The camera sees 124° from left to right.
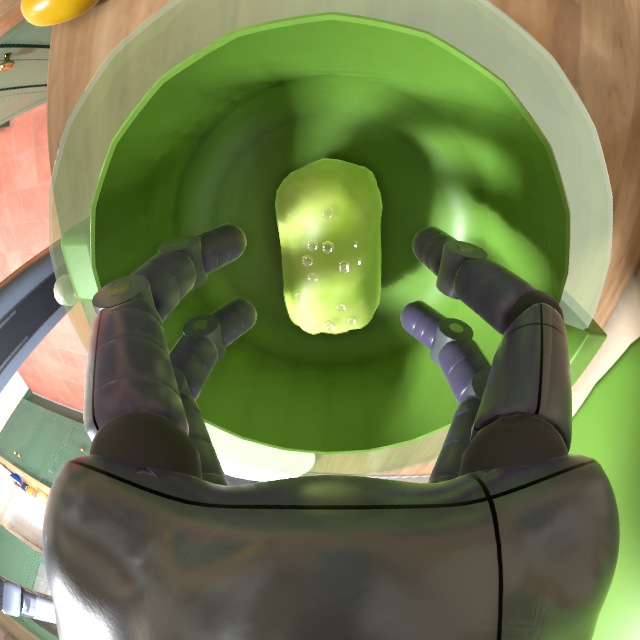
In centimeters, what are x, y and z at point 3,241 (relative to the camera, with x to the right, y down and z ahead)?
(-208.3, -51.7, 108.7)

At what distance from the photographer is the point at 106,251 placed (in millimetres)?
110

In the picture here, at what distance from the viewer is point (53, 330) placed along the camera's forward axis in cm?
151.5

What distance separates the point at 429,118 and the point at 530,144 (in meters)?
0.08

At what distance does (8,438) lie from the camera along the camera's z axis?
1.55 m

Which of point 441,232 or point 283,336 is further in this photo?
point 283,336

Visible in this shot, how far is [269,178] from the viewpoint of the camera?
0.570 ft

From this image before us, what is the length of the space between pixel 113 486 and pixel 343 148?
0.19 meters

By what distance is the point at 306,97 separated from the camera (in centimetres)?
13.5

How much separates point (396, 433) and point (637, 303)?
1.076 ft

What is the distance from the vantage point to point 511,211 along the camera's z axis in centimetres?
12.9

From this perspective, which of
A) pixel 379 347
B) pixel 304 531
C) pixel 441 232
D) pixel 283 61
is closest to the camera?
pixel 304 531

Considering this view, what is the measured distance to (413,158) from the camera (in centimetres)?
16.2

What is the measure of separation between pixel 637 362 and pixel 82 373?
2.65 meters

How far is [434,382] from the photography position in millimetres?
191

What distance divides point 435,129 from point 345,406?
195 millimetres

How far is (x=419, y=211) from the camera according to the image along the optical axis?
183mm

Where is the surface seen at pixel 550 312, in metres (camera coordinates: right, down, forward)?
(0.068, -0.002, 0.068)

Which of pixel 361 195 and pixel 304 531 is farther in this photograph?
pixel 361 195

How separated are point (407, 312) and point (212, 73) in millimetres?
146

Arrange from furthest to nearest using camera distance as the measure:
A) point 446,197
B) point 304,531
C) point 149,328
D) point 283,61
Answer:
point 446,197
point 283,61
point 149,328
point 304,531

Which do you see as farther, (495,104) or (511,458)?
(495,104)

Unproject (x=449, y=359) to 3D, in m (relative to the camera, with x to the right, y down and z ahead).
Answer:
(0.060, 0.018, 0.127)
